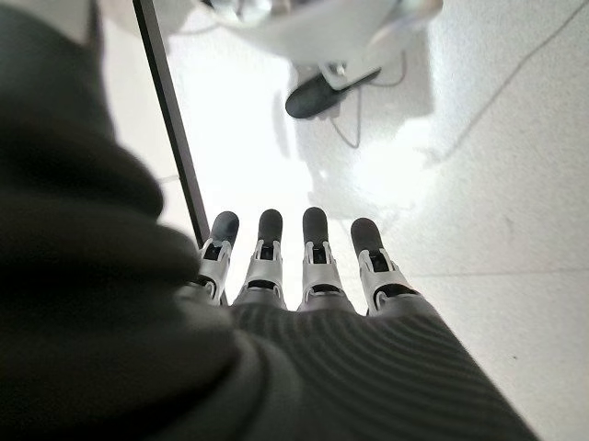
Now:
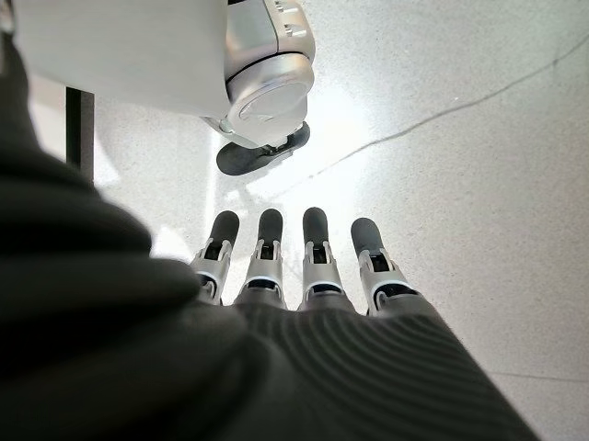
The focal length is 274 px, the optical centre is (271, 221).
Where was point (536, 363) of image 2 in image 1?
out of view
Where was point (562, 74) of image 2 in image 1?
out of view
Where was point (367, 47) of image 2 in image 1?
out of view
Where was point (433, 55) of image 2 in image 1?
out of view
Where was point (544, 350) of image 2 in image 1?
out of view
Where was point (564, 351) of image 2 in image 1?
out of view
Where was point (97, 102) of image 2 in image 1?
[177, 95]
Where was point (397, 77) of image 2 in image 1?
out of view
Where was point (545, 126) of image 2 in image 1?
out of view
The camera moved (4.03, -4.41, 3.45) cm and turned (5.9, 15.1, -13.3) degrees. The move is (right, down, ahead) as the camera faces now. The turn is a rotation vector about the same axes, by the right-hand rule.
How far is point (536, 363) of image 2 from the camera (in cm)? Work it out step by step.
Match in image 1: out of view, so can't triangulate
Depth ≈ 53.3 cm
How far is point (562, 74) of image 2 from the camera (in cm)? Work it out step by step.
Match in image 1: out of view, so can't triangulate
Depth ≈ 47.7 cm
